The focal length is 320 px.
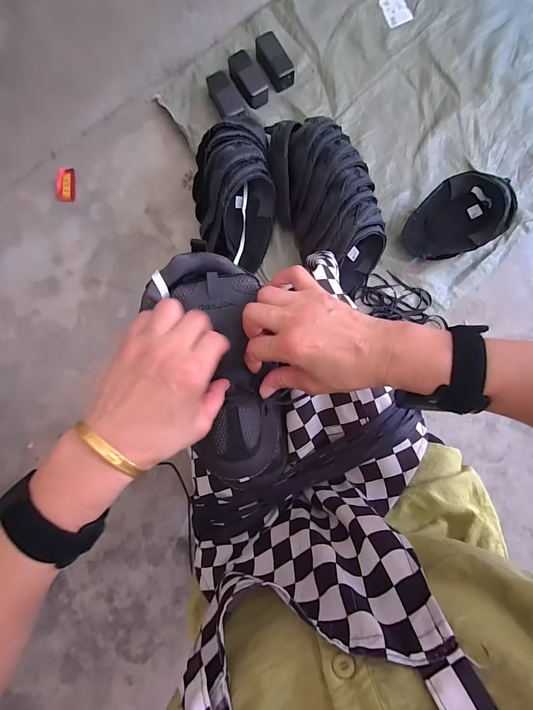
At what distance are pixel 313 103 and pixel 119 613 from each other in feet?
4.667

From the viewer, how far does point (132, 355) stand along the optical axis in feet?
0.782

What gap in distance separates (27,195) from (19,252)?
15.5 cm

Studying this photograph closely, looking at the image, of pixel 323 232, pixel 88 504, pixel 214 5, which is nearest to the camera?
pixel 88 504

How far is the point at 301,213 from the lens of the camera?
30.17 inches

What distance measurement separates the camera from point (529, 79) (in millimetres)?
868

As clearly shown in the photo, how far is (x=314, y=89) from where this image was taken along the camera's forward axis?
0.876m

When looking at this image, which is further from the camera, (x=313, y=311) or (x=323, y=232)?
(x=323, y=232)

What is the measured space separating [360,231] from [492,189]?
0.345 meters

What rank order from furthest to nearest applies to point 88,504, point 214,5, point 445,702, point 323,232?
1. point 214,5
2. point 323,232
3. point 88,504
4. point 445,702

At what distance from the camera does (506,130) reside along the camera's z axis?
0.858 m

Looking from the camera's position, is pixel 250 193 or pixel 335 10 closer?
pixel 250 193

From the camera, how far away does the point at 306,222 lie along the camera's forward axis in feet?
2.503

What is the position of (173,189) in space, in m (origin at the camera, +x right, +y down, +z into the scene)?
(-0.250, -0.447, 0.865)

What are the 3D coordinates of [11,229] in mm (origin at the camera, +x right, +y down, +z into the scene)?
(-709, -350, 889)

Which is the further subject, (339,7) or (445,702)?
(339,7)

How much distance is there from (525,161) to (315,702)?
3.840 ft

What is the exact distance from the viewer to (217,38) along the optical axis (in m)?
0.894

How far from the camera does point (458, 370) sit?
238 mm

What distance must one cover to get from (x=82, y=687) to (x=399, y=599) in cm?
101.8

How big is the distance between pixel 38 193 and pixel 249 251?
0.611m

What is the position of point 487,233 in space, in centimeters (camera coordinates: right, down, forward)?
(51.4, -28.4, 74.6)

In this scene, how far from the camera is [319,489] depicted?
0.357m
